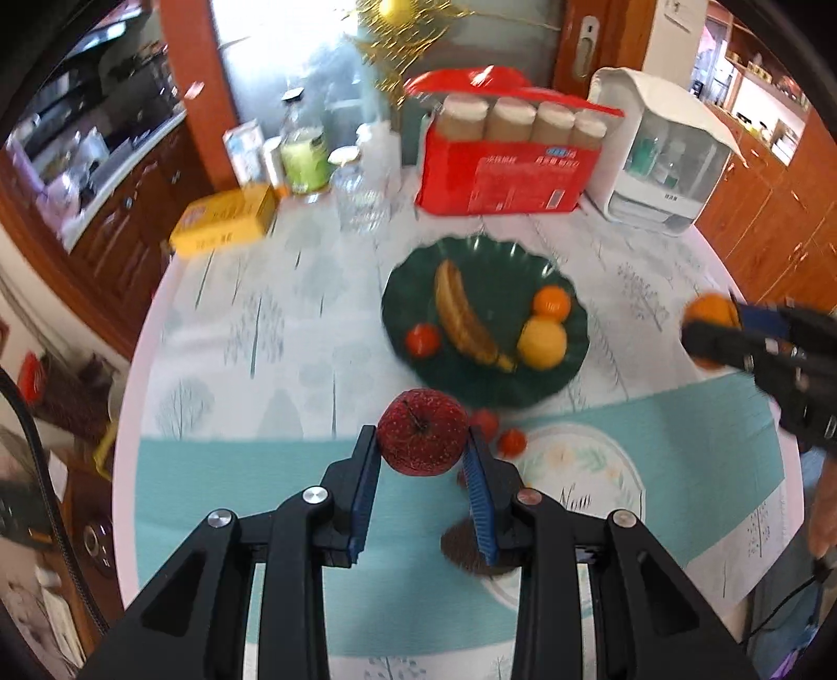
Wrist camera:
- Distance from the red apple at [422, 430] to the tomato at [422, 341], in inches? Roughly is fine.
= 9
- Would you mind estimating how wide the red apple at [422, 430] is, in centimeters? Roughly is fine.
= 3
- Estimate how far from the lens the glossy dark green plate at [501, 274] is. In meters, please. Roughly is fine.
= 0.40
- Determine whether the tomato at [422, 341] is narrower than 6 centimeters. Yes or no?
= yes
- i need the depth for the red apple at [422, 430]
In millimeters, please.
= 105
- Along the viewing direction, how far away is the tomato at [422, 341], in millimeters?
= 321
